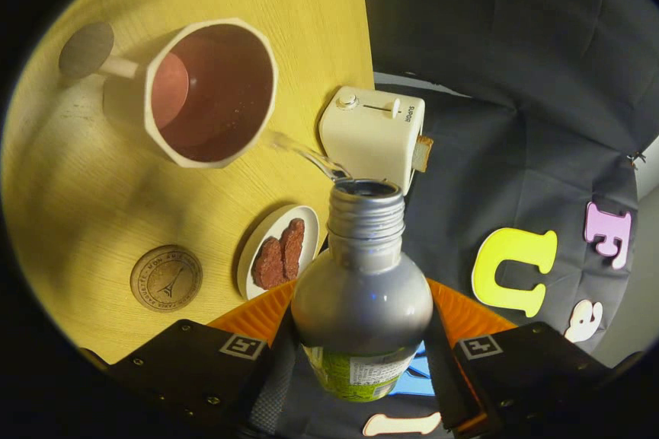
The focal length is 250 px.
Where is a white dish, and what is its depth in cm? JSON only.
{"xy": [250, 261], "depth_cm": 27.0}
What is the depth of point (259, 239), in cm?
28.7
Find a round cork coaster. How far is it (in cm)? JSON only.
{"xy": [166, 278], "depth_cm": 16.5}
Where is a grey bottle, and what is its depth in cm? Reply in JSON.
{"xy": [362, 288], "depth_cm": 8.8}
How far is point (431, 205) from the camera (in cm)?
70.2
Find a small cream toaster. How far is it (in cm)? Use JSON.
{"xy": [372, 132], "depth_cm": 37.4}
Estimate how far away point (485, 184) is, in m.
0.724
